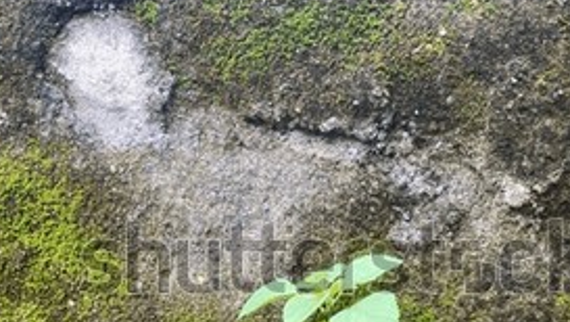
depth from camera for the gray stone seen at 111,82
Use centimetres. -> About 98.9cm
Please determine how far apart the gray stone seen at 111,82 and point 136,88 are. Use centimetres. -> About 2.0cm
depth of point 136,88
Use centimetres. -> About 99.0cm
